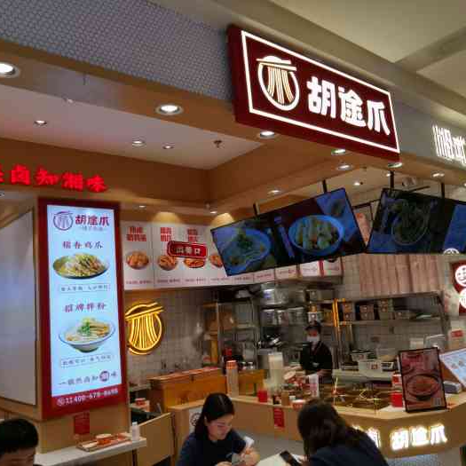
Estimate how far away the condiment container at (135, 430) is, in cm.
365.4
